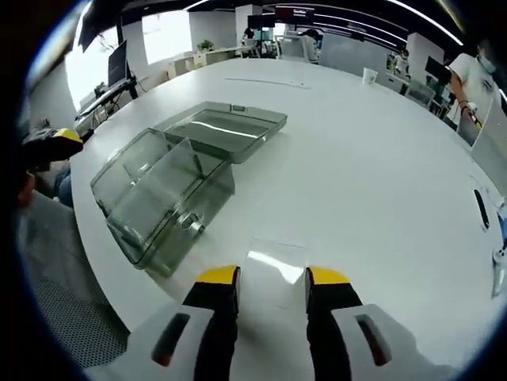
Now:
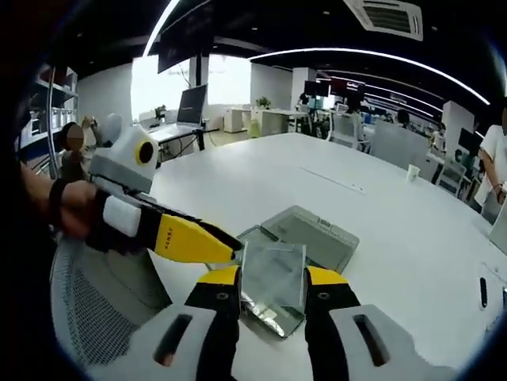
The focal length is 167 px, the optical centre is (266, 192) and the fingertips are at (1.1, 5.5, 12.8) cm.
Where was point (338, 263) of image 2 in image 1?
[249, 144]
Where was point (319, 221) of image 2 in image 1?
[231, 109]
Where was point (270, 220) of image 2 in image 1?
[168, 120]
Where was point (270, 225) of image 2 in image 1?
[168, 127]
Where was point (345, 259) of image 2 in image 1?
[263, 139]
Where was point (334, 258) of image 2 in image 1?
[245, 139]
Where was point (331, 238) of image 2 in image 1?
[246, 124]
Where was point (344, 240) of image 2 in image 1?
[262, 122]
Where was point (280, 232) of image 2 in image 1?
[178, 129]
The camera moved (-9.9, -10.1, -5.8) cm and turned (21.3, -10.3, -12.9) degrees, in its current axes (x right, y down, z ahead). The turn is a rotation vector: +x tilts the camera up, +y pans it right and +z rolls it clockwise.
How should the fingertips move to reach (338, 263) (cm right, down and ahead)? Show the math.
Same point in image 1: (249, 144)
Lens distortion: too large to triangulate
Depth by eye ~ 23.6 cm
Right of the camera ~ 11.7 cm
Down from the camera ~ 11.7 cm
From the fingertips = (right, down, depth) - fingertips = (11.7, 11.7, 23.6) - (1.1, 5.5, 12.8) = (10.6, 6.2, 10.8) cm
Between the fingers? no
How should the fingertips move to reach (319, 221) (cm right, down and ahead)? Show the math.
Same point in image 1: (231, 109)
Lens distortion: too large to triangulate
Depth by eye ~ 33.6 cm
Right of the camera ~ 11.1 cm
Down from the camera ~ 6.3 cm
From the fingertips = (right, down, depth) - fingertips = (11.1, 6.3, 33.6) - (1.1, 5.5, 12.8) = (10.0, 0.8, 20.8) cm
Between the fingers? no
